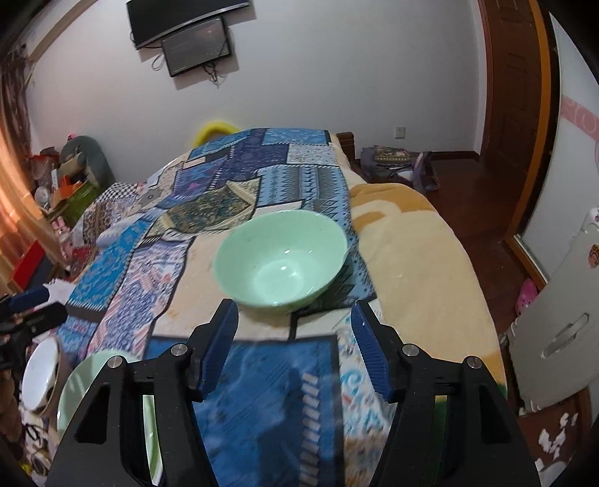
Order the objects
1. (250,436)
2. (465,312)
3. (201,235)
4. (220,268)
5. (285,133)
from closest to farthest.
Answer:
(250,436)
(465,312)
(220,268)
(201,235)
(285,133)

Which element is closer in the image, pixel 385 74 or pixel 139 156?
pixel 385 74

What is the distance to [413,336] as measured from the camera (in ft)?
0.544

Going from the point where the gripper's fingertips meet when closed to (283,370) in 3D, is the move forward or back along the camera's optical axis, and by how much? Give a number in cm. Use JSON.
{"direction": "forward", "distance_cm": 5.0}

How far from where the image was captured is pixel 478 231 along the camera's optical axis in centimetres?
100.7

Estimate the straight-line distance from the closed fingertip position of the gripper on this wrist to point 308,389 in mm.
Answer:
84

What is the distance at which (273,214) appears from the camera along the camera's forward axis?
0.962ft

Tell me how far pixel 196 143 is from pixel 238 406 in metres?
1.522

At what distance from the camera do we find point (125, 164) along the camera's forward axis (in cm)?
130.5

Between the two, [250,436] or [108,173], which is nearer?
[250,436]

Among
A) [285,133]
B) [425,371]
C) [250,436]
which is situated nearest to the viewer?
[425,371]

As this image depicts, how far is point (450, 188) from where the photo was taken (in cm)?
129.7

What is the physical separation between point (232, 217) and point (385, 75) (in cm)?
145.7

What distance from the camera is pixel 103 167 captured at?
117.5 cm

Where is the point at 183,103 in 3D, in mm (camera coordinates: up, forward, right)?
(911, 1125, -691)

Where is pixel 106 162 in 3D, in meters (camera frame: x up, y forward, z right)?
(0.642, 1.210, -1.382)

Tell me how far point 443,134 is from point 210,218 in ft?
6.197

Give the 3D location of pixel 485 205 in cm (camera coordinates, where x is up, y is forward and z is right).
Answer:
(29.2, 113.3, 128.7)

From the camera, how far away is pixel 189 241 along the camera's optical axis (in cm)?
34.9

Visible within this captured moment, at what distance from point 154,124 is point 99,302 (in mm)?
1390

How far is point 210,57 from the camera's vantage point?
90.2cm

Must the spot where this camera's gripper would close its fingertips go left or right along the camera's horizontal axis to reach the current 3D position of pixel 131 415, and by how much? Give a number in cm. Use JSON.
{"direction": "left", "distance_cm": 5.2}

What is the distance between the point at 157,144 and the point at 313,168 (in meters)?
1.363

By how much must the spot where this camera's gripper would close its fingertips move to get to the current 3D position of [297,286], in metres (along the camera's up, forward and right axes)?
(-0.005, 0.128, 0.003)

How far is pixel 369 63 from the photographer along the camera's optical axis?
1.050 meters

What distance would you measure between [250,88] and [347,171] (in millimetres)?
1086

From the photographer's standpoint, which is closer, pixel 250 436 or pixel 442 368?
pixel 442 368
